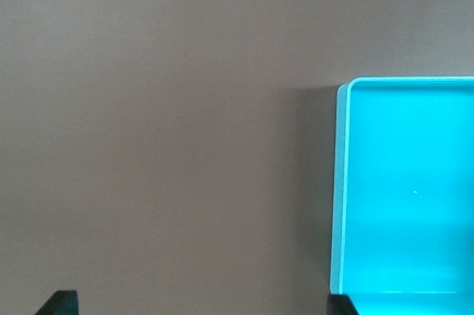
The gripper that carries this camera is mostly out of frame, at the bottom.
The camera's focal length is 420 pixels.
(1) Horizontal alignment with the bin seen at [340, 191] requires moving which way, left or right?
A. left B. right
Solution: B
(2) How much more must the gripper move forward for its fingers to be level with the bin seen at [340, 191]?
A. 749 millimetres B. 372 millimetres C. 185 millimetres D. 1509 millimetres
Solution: B
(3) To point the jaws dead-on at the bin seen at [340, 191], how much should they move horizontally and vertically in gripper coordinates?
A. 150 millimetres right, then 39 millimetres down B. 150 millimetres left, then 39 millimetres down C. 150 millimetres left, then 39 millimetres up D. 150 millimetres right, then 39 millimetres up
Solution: A
